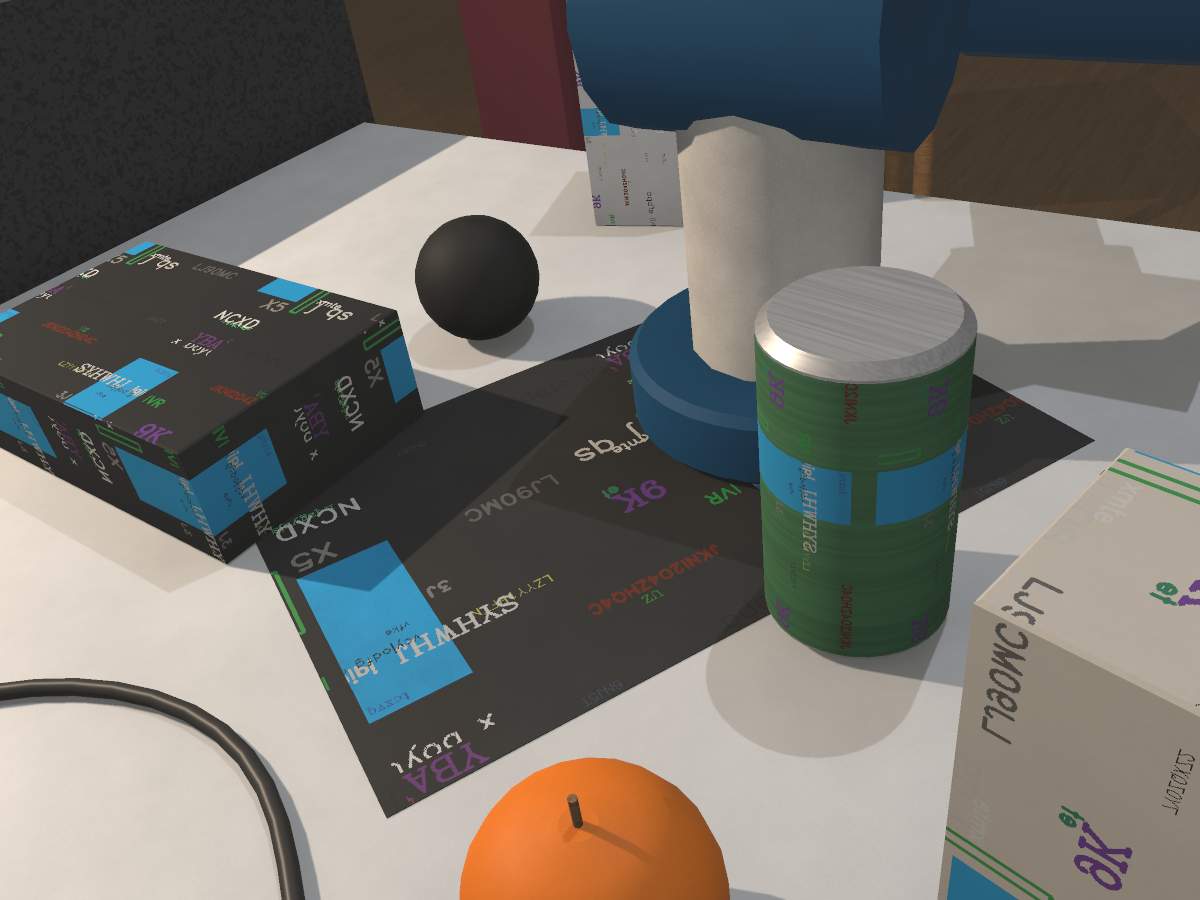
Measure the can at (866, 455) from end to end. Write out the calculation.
True span: about 13.2 cm
Endpoints: (866, 266), (866, 658)
Apparent span = 658 - 266 = 392 px
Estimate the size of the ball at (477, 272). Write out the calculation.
True span: about 6.4 cm
Endpoints: (477, 215), (477, 339)
Apparent span = 339 - 215 = 124 px
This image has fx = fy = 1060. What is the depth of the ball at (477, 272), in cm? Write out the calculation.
Distance from the camera = focal length * true span / apparent span = 1060 * 6.4 / 124 = 54.7 cm
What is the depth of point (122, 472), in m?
0.465
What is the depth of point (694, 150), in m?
0.409
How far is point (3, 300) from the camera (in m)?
0.702
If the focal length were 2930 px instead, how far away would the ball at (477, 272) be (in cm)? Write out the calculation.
Distance from the camera = focal length * true span / apparent span = 2930 * 6.4 / 124 = 151.2 cm
